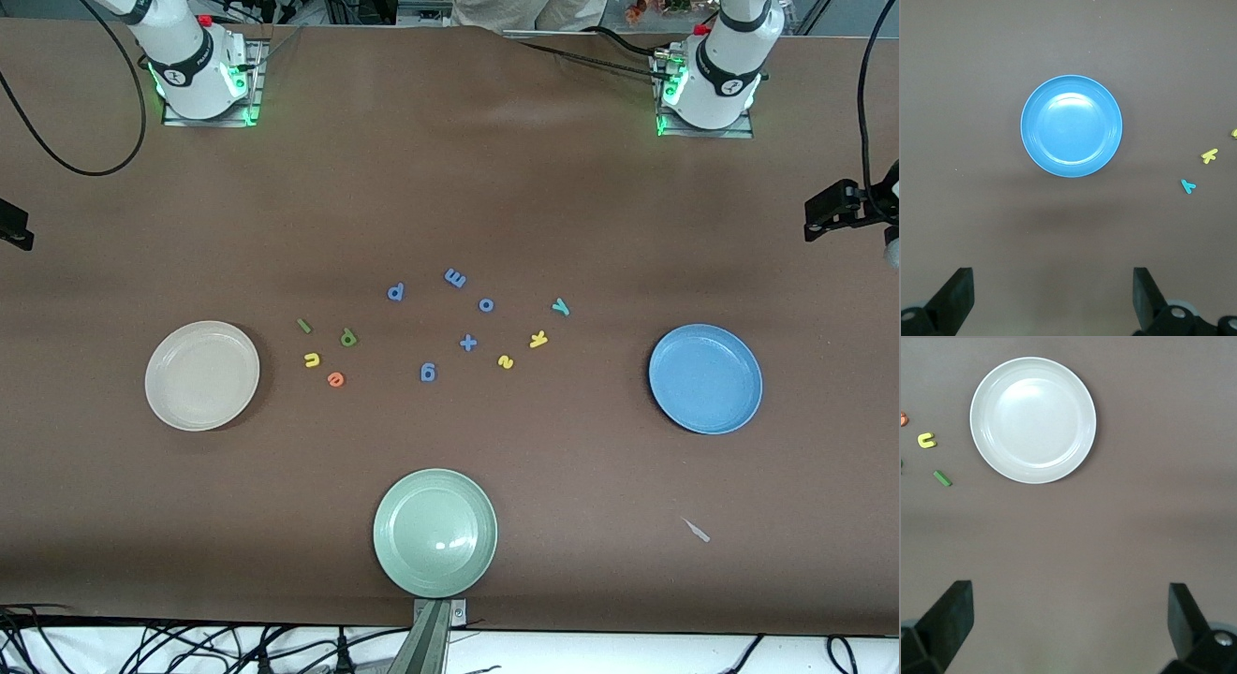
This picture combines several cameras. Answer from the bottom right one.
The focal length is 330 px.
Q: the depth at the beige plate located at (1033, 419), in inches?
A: 21.4
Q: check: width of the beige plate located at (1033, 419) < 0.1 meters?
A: no
